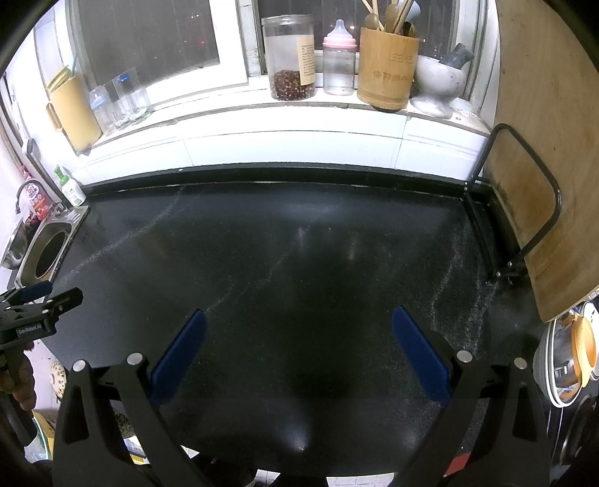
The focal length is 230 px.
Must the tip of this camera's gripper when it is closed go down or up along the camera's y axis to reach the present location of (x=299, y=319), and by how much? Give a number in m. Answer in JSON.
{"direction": "down", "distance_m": 0.065}

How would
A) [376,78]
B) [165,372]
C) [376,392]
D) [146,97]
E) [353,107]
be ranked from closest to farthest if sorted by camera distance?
[165,372] < [376,392] < [376,78] < [353,107] < [146,97]

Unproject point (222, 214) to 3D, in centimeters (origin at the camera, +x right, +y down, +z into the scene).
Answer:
(-15.3, -6.2, 42.7)

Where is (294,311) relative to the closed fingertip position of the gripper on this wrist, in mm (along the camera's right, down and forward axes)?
(-11, 54, 188)

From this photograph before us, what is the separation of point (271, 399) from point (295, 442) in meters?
0.069

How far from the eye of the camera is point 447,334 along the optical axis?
27.8 centimetres

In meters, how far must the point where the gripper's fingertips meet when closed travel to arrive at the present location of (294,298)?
0.203

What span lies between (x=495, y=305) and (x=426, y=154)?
0.315 m

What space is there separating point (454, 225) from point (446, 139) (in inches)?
6.78

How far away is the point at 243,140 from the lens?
407mm

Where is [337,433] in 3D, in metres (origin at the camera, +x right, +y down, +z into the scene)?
(0.047, 0.238, 0.218)

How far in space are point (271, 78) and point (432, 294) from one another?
452 mm

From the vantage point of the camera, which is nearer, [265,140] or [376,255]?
[376,255]

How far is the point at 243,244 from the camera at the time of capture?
0.387 m

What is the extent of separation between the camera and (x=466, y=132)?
1.022ft

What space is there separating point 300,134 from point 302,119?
3.4cm

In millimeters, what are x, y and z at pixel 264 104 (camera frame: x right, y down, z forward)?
(-64, -247, 342)

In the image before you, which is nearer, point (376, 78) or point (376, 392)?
point (376, 392)

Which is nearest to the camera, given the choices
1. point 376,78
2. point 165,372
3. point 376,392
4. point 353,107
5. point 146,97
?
point 165,372

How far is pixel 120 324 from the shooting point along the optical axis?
11.90 inches

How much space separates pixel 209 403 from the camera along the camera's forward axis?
24.3cm

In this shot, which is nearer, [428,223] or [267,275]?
[267,275]

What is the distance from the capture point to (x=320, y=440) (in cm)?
21.5

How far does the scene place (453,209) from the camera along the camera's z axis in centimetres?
41.3

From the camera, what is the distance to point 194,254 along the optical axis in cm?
37.9

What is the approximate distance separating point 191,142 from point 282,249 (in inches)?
12.02

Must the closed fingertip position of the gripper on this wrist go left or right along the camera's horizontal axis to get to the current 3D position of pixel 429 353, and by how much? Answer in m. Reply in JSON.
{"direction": "right", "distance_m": 0.049}
